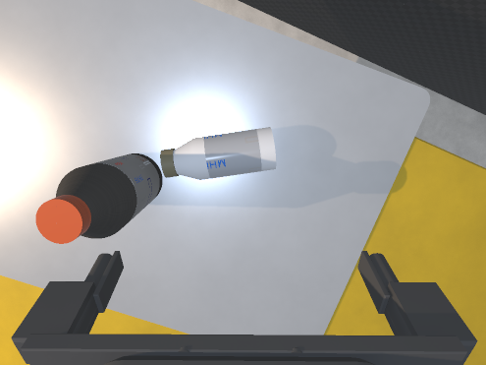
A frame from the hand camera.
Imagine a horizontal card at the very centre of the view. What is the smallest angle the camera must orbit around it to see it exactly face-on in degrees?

around 10 degrees

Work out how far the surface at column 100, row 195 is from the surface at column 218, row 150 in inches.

around 5.0 inches

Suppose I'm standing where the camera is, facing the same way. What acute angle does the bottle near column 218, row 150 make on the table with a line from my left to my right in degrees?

around 8 degrees

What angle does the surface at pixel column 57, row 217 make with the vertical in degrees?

around 90 degrees

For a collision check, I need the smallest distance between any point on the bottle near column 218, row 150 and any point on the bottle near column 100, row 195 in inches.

around 0.4 inches

